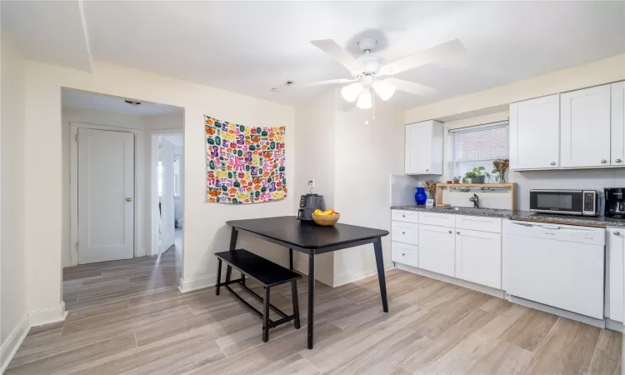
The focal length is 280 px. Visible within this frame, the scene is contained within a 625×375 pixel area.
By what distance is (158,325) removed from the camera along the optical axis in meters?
2.28

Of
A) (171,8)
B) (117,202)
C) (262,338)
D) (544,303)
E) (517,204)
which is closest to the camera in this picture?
(171,8)

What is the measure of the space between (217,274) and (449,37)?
2951mm

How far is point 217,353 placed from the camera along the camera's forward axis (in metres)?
1.91

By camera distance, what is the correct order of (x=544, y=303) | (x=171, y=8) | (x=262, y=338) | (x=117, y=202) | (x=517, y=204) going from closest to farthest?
1. (x=171, y=8)
2. (x=262, y=338)
3. (x=544, y=303)
4. (x=517, y=204)
5. (x=117, y=202)

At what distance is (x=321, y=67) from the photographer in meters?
2.55

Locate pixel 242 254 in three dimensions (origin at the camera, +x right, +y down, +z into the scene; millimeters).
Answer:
(-718, 684, 2861)

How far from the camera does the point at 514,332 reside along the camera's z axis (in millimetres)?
2209

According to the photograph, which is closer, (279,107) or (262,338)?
(262,338)

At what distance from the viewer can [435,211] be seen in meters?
3.38

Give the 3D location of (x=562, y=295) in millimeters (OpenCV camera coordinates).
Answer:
(2149, 926, 2408)

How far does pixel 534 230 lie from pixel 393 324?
5.17 feet

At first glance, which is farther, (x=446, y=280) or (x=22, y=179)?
(x=446, y=280)

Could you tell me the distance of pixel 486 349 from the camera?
1.98 m

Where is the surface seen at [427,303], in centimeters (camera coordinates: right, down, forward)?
(112, 113, 274)

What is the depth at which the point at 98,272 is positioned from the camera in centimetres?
359

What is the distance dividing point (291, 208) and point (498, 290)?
2.52 metres

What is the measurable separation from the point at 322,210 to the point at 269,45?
1764mm

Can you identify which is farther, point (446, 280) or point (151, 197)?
point (151, 197)

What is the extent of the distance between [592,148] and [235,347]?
11.3 ft

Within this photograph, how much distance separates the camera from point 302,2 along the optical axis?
5.57 feet

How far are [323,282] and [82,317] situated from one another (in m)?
2.28

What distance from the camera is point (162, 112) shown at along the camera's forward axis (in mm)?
4180
